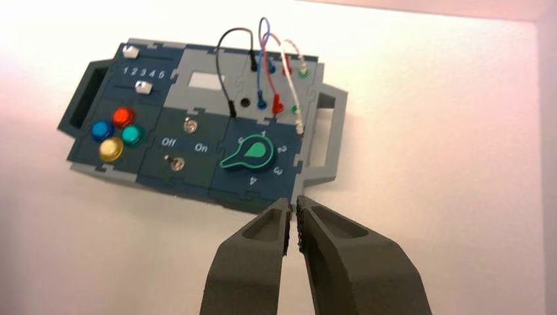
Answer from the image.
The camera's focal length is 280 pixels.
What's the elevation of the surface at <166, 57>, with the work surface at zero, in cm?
It's 8.6 centimetres up.
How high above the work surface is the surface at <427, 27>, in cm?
Its height is 0.0 centimetres.
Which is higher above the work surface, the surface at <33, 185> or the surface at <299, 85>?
It's the surface at <299, 85>.
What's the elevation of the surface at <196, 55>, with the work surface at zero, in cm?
Its height is 8.6 centimetres.
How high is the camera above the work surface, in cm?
It's 40.9 centimetres up.
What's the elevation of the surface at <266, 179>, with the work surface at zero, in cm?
It's 8.7 centimetres up.
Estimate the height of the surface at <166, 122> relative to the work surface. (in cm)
Its height is 8.6 centimetres.
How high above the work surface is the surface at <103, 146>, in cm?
It's 9.5 centimetres up.
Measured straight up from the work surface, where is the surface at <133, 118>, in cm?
It's 8.9 centimetres up.
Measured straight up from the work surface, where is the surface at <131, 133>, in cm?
Its height is 9.5 centimetres.
